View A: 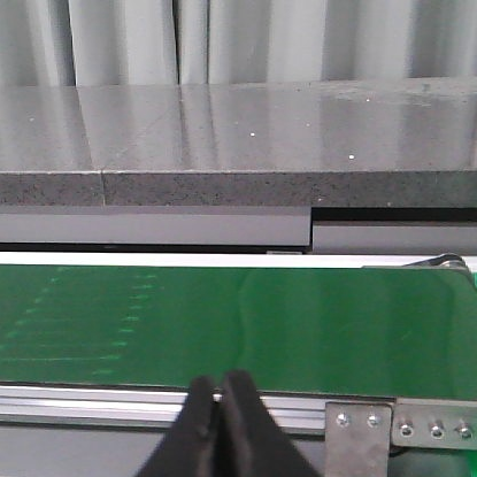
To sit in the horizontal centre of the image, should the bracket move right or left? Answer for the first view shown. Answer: Left.
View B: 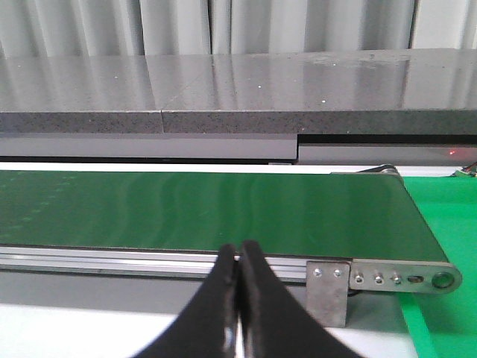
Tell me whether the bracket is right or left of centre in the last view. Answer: Right.
